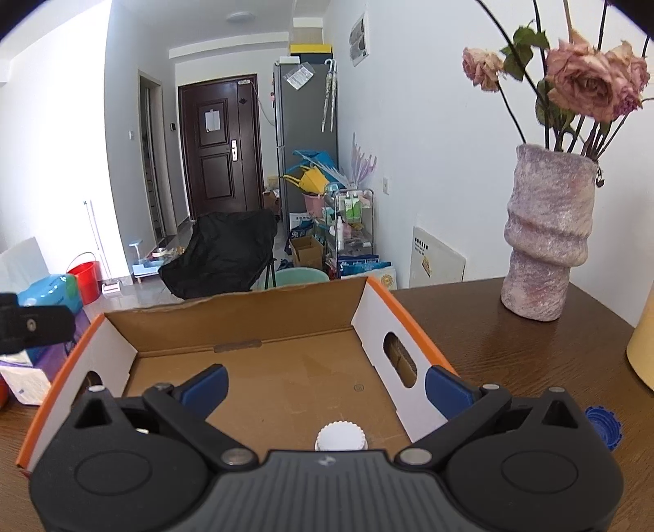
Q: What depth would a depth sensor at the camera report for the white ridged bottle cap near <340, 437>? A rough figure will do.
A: About 21 cm.
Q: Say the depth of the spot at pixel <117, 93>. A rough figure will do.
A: About 173 cm.
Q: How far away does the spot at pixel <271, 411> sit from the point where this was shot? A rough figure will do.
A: About 26 cm.
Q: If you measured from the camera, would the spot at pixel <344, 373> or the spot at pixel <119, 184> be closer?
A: The spot at pixel <344, 373>.
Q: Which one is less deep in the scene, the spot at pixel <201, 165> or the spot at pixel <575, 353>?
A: The spot at pixel <575, 353>.
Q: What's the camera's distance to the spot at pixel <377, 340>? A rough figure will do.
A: About 30 cm.
